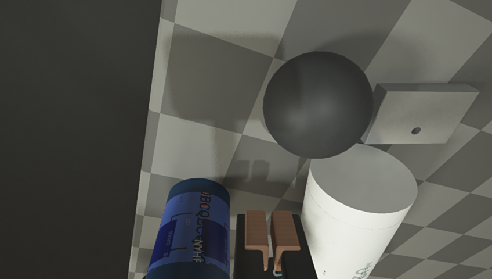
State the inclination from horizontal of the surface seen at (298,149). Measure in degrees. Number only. 38
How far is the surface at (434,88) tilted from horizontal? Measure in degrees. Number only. 89
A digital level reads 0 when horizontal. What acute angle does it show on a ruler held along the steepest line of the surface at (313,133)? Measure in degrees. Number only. 22
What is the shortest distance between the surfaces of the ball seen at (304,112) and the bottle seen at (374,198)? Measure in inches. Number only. 0.8
